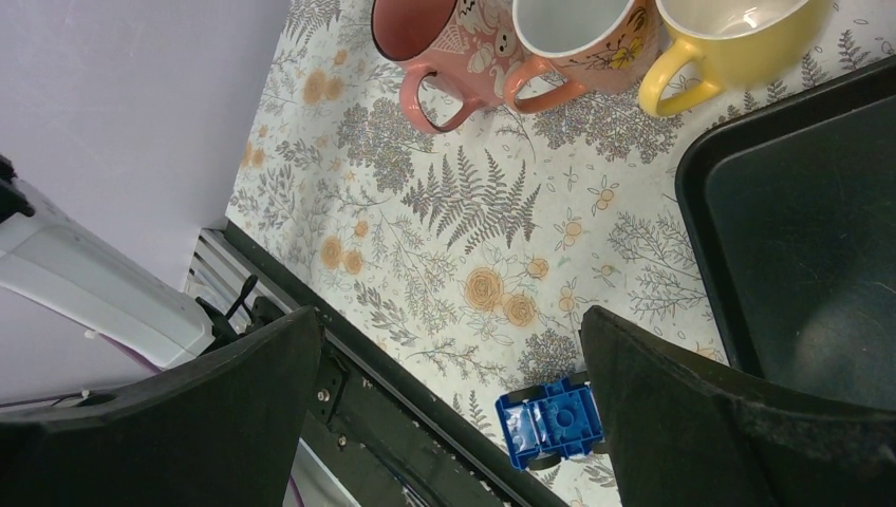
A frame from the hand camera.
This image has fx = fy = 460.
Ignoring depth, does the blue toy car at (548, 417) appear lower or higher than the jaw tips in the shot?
The blue toy car at (548, 417) is lower in the shot.
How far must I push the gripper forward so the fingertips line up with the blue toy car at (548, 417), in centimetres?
Around 4.6 cm to go.
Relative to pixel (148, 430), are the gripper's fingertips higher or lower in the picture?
In the picture, the gripper's fingertips appear higher than pixel (148, 430).
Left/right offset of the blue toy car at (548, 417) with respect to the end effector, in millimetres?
Just about 73 mm right.
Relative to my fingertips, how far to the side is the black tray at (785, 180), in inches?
Should be 8.4 in right.
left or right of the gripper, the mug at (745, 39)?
Easy: right.
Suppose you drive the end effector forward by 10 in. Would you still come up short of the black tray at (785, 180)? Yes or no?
no
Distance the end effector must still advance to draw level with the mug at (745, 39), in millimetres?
Roughly 144 mm ahead of the tips.
